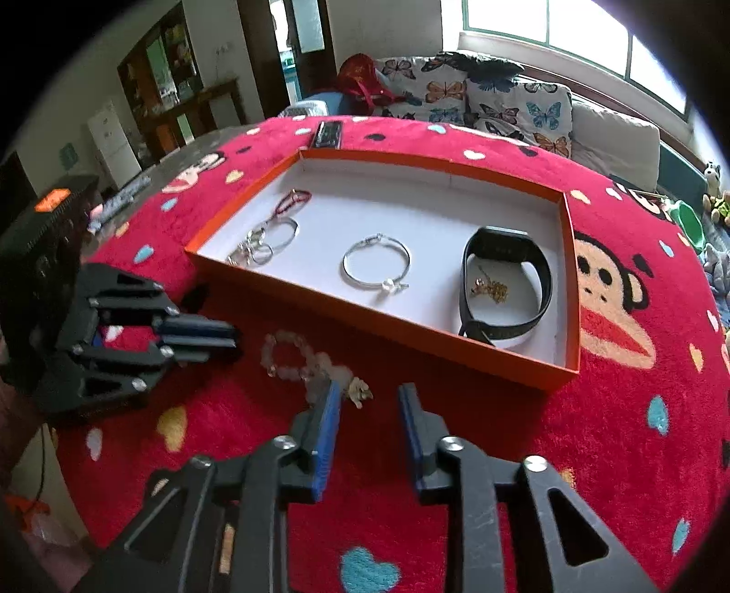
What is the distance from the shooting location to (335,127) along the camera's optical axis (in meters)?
0.367

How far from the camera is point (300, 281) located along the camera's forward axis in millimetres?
201

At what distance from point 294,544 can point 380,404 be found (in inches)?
3.61

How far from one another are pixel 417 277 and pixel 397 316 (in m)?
0.062

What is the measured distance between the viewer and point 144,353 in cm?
12.2

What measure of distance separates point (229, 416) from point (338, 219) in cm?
18.2

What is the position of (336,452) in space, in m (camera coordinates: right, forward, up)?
(-0.016, 0.132, -0.070)

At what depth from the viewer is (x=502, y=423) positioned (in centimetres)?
13.0

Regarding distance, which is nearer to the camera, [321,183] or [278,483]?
[278,483]

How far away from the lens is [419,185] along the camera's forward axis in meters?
0.257

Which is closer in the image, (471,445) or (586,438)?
(471,445)

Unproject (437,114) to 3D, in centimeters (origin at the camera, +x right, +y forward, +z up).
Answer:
(39.3, 122.7, 111.2)

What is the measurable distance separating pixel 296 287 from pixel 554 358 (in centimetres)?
16.1

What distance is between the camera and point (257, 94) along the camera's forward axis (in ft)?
5.968

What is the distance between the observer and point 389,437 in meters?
0.134

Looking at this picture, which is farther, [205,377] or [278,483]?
[205,377]

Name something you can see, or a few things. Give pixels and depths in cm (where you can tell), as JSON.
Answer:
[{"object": "chain", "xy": [491, 287]}, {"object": "tray", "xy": [456, 340], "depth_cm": 13.0}, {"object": "blanket", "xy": [616, 433]}]

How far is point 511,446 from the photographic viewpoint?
0.122 meters
